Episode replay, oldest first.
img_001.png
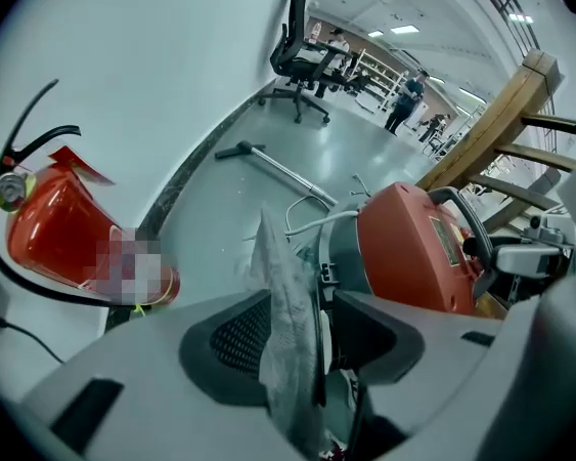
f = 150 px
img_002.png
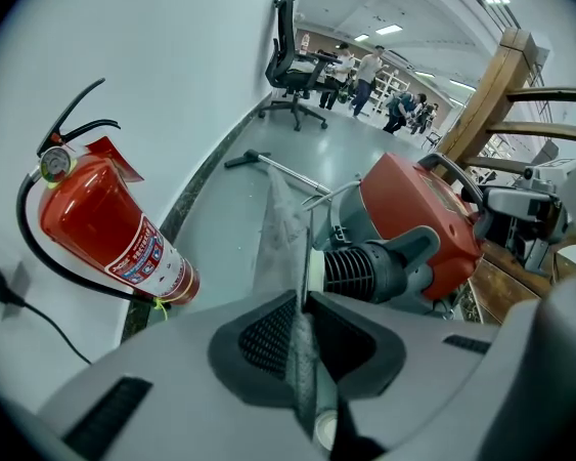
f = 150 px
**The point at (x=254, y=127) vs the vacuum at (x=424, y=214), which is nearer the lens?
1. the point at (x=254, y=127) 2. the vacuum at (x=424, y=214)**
2

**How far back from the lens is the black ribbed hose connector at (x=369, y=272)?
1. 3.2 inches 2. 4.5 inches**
2

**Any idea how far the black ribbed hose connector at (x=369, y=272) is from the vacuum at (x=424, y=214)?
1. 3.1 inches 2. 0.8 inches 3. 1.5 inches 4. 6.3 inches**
1

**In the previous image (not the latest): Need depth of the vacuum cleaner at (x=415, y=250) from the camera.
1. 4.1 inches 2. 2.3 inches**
1

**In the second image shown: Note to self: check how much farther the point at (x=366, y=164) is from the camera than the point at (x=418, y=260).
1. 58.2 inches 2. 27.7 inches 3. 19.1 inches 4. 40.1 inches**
4

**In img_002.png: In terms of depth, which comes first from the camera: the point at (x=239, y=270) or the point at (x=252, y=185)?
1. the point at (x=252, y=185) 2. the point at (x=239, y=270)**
2

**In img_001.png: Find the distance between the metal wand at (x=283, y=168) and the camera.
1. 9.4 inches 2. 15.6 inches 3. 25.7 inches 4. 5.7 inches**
3

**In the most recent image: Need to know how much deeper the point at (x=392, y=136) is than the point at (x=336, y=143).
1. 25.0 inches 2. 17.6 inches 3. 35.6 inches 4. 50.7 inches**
3

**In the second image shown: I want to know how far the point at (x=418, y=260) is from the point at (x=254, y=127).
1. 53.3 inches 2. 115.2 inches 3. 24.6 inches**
1

